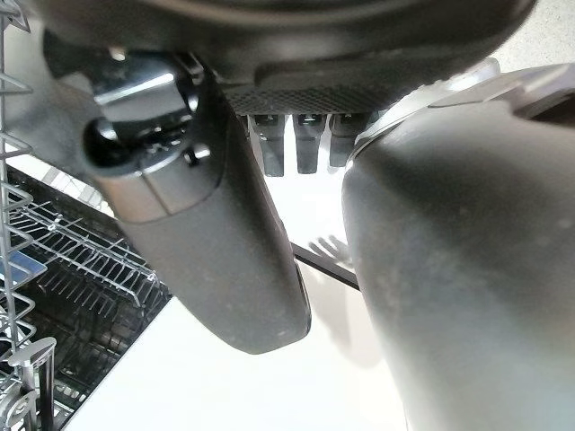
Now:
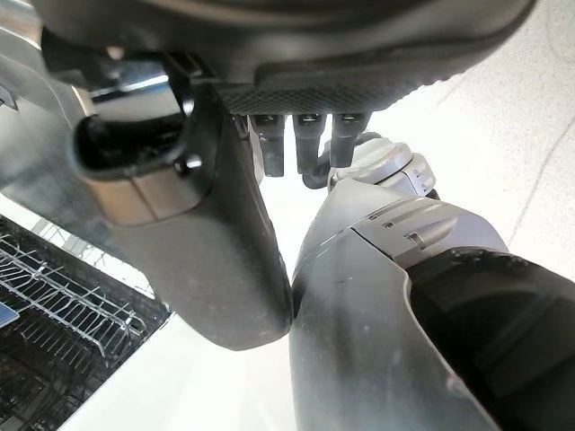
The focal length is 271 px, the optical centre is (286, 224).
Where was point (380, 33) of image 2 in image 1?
on the gripper
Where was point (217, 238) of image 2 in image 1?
moved
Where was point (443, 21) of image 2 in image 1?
on the gripper
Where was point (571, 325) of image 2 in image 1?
out of view
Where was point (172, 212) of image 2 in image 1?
moved
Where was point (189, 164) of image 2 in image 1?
moved
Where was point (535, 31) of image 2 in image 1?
out of view
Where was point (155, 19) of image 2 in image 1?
on the gripper
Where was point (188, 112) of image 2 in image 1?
moved
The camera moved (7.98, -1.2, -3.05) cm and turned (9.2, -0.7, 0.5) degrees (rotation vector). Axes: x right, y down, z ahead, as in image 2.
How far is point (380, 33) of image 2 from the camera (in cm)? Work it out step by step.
Same point in image 1: it moves with the camera, so can't triangulate
Estimated depth ≈ 4.9 cm
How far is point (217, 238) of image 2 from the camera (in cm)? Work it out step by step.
Same point in image 1: it moved, so can't triangulate
Estimated depth ≈ 6.2 cm
